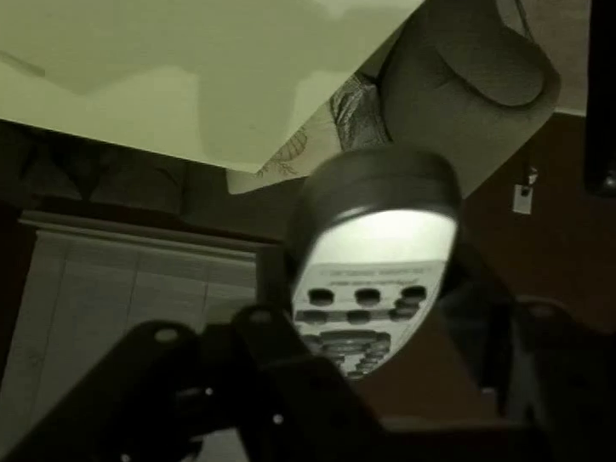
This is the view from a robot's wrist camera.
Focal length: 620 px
(1) Where along the depth axis is the remote at (377, 262), counting from the camera?
Solution: 14.4cm
(2) Report the depth difference of the surface at (115, 291) with respect to the surface at (11, 461).
Solution: 214.9cm
(3) The surface at (332, 312) — depth?
Solution: 15.3cm
(4) Is the surface at (446, 240) out past 40cm from the camera? Reply YES or NO.
Solution: NO
(5) Estimate the distance from the camera to the surface at (374, 94).
Solution: 169.7cm
(6) What depth would a depth sensor at the camera report for the surface at (209, 13)?
Solution: 26.8cm
(7) how far away is the surface at (501, 37) from the camera in this shot
Solution: 150.2cm
